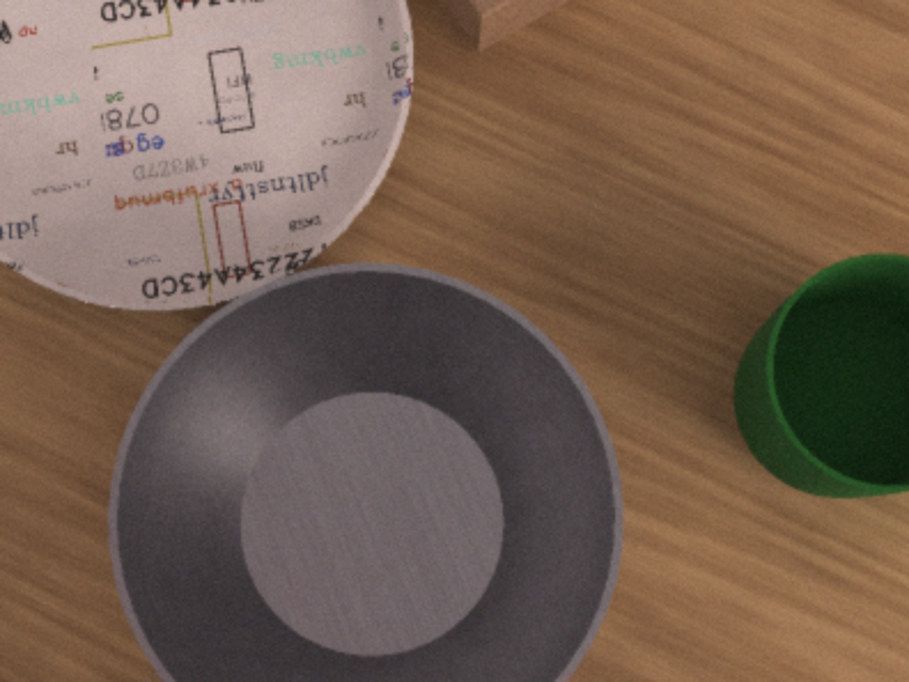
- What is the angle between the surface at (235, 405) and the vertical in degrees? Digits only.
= 37
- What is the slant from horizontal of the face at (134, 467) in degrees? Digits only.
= 59
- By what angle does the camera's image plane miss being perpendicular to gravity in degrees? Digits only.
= 11
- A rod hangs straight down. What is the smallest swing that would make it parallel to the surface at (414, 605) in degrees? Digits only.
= 90
